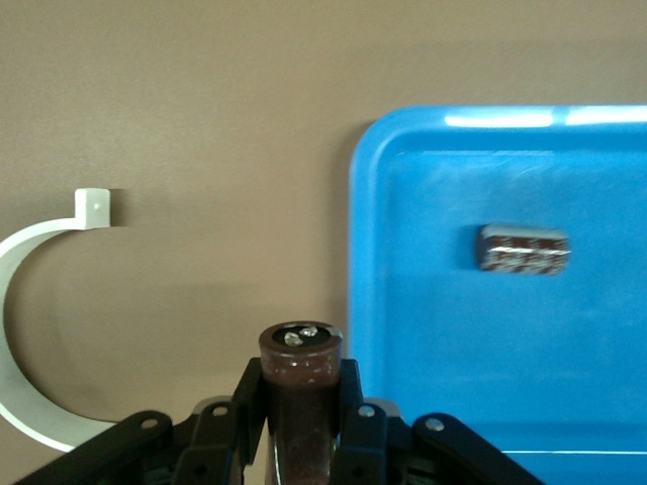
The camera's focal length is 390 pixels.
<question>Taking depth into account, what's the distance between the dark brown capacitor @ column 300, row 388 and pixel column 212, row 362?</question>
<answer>About 17 centimetres</answer>
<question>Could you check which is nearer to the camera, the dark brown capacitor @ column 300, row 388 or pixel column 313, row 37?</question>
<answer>The dark brown capacitor @ column 300, row 388</answer>
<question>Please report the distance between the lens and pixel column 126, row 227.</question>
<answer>About 26 centimetres</answer>
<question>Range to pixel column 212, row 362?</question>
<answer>About 28 centimetres</answer>
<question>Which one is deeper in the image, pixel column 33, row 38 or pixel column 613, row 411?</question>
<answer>Pixel column 613, row 411</answer>
